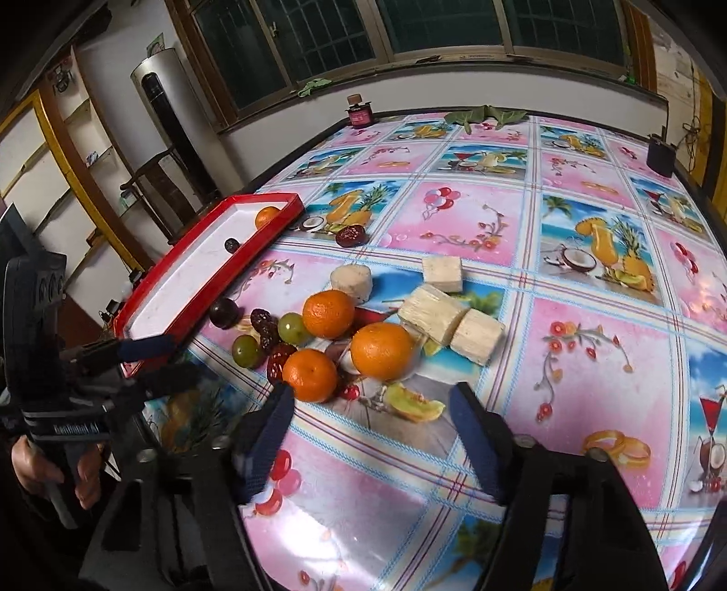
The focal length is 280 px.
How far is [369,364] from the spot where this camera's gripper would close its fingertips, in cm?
2.7

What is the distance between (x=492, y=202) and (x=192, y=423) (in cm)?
34.7

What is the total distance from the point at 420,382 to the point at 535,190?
9.80 inches

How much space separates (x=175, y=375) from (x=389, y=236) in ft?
0.704

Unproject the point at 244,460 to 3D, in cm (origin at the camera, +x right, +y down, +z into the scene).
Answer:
(-3.6, 4.1, 6.5)

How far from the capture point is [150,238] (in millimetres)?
1522

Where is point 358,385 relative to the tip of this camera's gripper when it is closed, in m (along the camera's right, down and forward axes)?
(-0.009, 0.009, 0.044)

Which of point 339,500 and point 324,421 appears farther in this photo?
point 324,421

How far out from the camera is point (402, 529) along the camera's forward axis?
0.111m

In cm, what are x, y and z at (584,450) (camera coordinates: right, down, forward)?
(11.7, 7.6, 10.6)

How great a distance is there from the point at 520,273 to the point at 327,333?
150mm

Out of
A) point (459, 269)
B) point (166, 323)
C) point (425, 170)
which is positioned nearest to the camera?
point (459, 269)

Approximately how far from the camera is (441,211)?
0.864 feet

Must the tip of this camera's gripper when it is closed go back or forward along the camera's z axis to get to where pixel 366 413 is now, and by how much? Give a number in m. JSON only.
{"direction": "forward", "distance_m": 0.031}

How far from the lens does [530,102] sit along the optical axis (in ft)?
2.628

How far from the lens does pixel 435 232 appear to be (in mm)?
246

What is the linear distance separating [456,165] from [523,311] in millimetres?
247

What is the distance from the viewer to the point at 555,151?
303 millimetres

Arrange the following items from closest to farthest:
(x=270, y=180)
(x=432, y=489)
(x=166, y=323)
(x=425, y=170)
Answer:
1. (x=432, y=489)
2. (x=166, y=323)
3. (x=425, y=170)
4. (x=270, y=180)

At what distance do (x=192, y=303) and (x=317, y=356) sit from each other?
172mm

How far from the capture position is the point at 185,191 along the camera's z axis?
1.408 m

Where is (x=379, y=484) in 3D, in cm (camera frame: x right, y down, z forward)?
(0.4, 9.2, 13.1)

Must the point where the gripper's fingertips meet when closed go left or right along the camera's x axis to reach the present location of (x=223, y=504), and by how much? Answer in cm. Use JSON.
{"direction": "left", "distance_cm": 3.6}

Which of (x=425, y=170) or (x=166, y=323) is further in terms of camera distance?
(x=425, y=170)

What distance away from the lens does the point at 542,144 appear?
12.68 inches

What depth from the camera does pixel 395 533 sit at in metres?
0.111

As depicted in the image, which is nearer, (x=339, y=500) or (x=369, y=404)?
(x=339, y=500)
